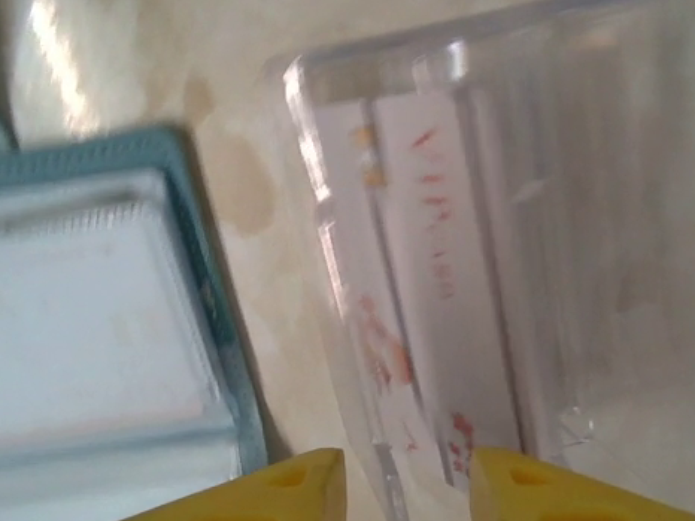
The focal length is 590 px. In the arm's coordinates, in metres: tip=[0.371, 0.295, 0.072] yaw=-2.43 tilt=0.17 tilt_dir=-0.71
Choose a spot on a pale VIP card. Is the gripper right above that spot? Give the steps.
Pale VIP card: at (427, 206)
Spot straight below the gripper: (413, 322)
Gap right in the image ~ 0.003 m
Gap up in the image ~ 0.041 m
Image right, in the arm's axes = (cos(yaw), sin(yaw)) = (cos(-2.43), sin(-2.43)) = (-0.757, -0.653)
Image up, in the arm's axes = (-sin(yaw), cos(yaw)) = (0.653, -0.757)
Move = gap right * image right + gap up * image up = 0.003 * (-0.757, -0.653) + 0.041 * (0.653, -0.757) = (0.025, -0.033) m
Goal = tip + move = (0.371, 0.295) + (0.025, -0.033) = (0.396, 0.262) m
Distance to move = sqrt(0.025**2 + (-0.033)**2) = 0.041 m
Lined up (within 0.02 m)? 0.041 >= 0.02, so no
